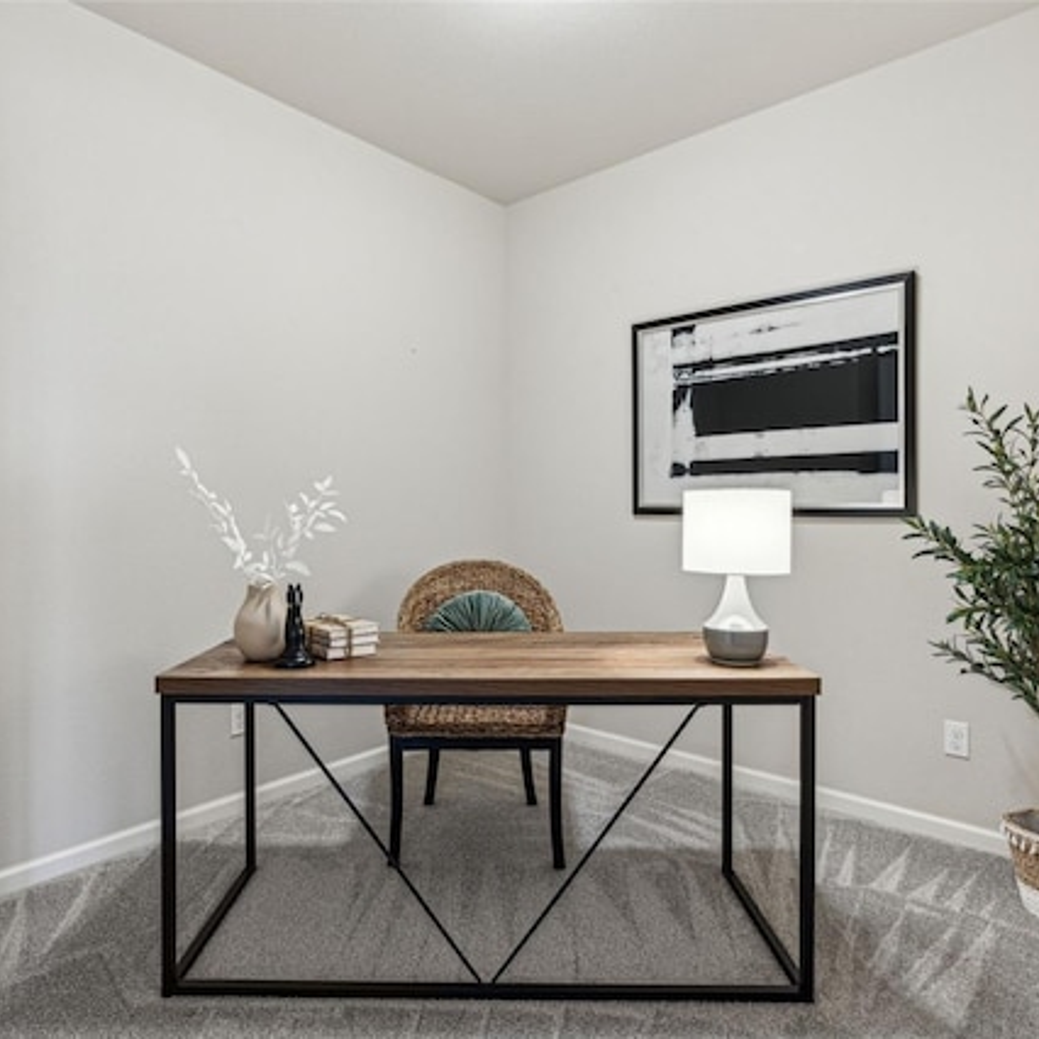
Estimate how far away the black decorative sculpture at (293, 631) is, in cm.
177.1
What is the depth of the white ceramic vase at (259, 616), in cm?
177.2
